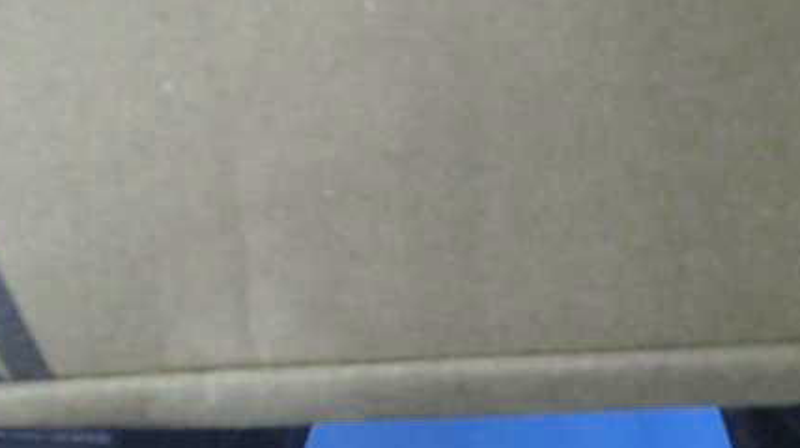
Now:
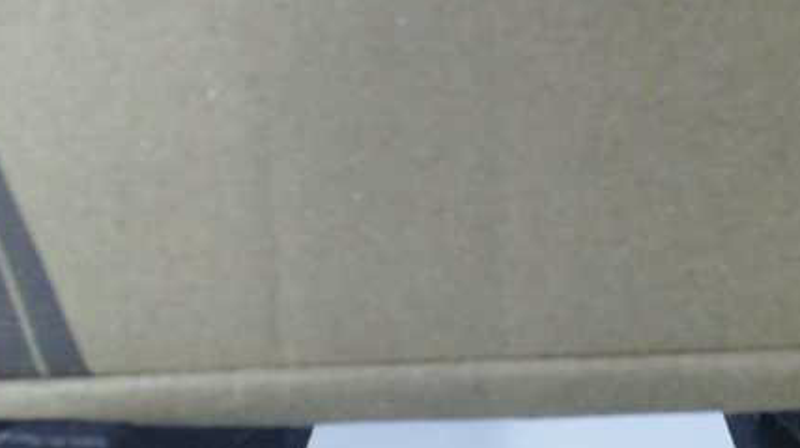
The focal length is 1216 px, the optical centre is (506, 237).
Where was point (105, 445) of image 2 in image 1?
on the gripper
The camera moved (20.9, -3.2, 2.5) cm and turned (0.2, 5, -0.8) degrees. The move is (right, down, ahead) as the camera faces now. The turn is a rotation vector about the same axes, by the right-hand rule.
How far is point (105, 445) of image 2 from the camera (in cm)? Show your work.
Match in image 1: it moves with the camera, so can't triangulate
Estimated depth ≈ 8.9 cm
